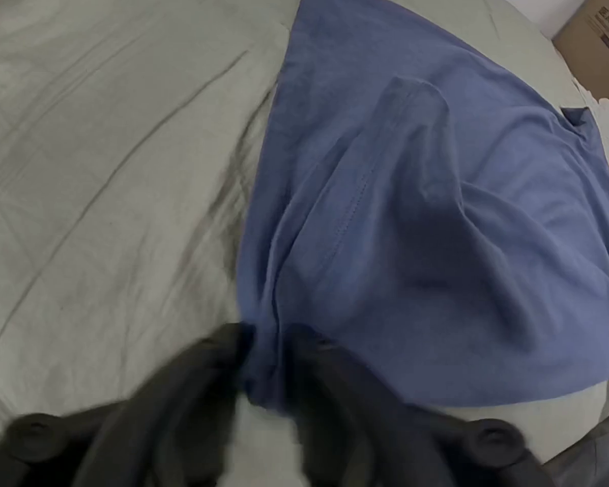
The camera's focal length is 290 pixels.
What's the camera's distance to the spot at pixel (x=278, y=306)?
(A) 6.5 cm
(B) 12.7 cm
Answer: B
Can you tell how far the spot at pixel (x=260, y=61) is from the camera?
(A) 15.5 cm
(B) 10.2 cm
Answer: A
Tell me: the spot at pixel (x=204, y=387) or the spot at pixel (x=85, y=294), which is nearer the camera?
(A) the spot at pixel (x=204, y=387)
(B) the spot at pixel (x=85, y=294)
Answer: A
